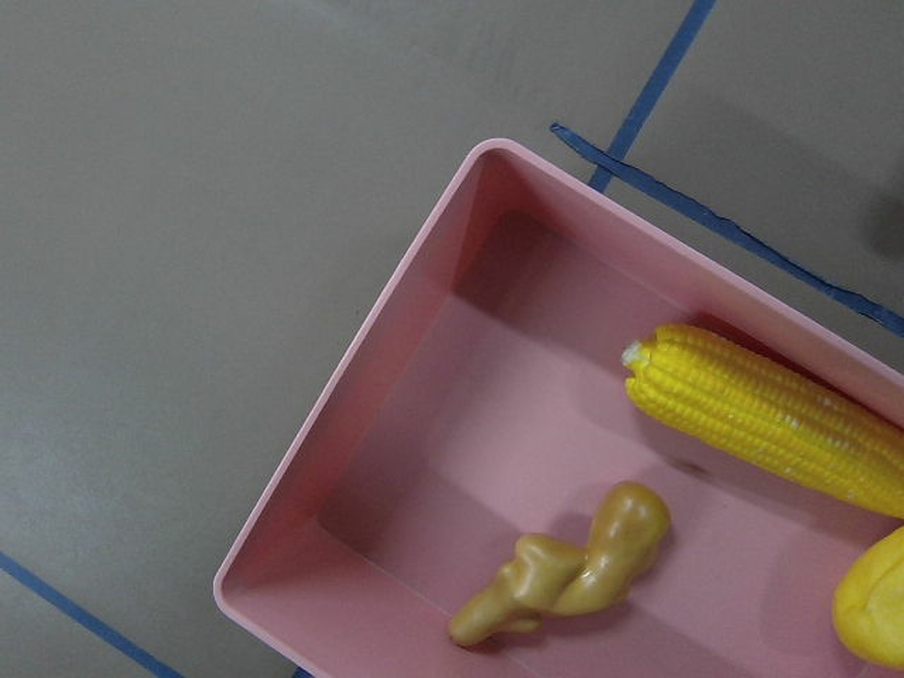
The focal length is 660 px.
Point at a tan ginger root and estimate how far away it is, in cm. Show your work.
Location: (557, 578)
Edges: (451, 633), (668, 515)
Size in the image = √((668 - 451)² + (633 - 515)²) = 247 px
Physical size ≈ 13.1 cm
Depth = focal length × physical size / size in the image = 660 × 13.1 / 247 = 35.0 cm
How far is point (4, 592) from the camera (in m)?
0.420
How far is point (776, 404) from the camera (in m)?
0.310
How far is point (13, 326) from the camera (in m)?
0.408
